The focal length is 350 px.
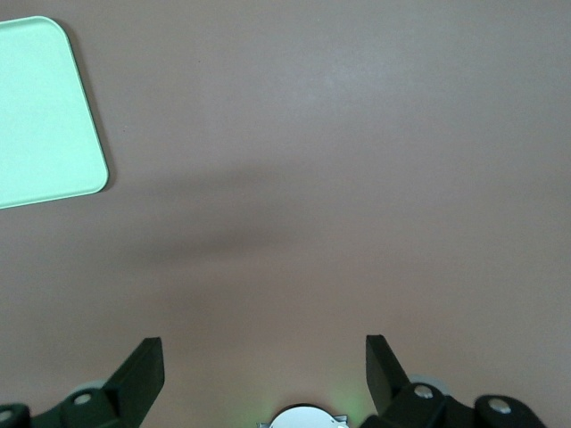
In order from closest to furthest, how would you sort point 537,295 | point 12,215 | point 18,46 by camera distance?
point 18,46 → point 12,215 → point 537,295

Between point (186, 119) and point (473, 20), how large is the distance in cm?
46.1

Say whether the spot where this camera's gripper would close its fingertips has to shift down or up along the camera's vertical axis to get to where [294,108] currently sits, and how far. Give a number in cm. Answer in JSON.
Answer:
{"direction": "up", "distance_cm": 22.8}

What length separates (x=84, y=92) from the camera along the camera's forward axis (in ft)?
1.738

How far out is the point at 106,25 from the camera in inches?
20.05

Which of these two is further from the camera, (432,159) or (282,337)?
(282,337)

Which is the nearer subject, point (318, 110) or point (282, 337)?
point (318, 110)

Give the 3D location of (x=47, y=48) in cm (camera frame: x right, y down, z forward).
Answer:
(-35.9, -25.0, 51.2)

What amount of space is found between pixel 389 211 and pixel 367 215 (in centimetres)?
3.8

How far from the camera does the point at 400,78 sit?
1.740ft

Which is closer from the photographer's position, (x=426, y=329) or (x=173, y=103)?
(x=173, y=103)

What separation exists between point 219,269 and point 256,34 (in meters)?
0.387

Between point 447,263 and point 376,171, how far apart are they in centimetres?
21.4

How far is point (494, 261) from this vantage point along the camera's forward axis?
24.04 inches

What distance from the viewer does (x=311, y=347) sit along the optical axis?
0.653 m

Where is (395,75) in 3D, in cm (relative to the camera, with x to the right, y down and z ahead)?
(16.6, -21.6, 52.9)

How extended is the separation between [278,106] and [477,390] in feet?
2.193

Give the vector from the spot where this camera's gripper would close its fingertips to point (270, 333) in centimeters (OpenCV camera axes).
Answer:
(-2.1, 16.0, 48.1)

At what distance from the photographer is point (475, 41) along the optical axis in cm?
51.7

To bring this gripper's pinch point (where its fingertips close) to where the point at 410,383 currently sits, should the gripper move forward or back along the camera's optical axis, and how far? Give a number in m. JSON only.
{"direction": "back", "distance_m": 0.050}

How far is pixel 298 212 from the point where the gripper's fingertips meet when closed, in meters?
0.428

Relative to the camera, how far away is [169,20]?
0.508 metres

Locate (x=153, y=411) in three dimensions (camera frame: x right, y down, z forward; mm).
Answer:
(-270, 395, 689)

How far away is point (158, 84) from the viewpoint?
0.531 m

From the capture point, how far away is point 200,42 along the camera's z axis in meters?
0.516

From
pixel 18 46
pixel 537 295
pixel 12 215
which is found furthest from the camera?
pixel 537 295

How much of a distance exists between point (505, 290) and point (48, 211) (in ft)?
2.683
